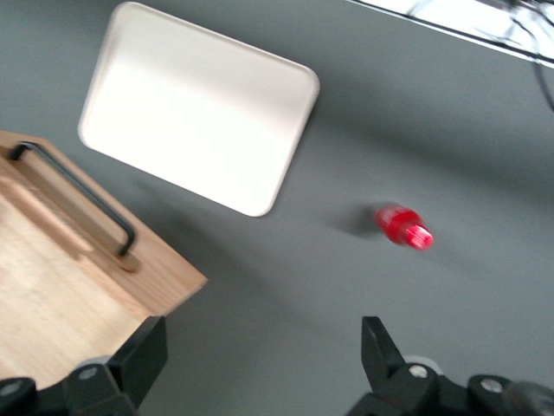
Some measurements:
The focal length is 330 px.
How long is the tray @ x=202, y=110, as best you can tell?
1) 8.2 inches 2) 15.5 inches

2

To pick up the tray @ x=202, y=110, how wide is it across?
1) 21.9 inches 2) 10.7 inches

2

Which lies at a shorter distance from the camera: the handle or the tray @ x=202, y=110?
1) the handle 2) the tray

1

